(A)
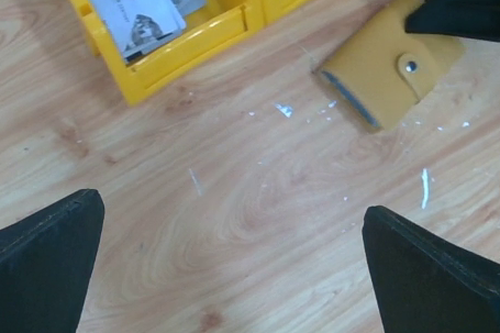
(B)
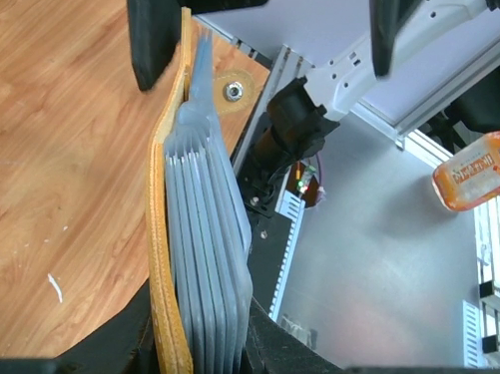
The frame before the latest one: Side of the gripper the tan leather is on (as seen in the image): right
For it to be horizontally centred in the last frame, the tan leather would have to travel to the right.
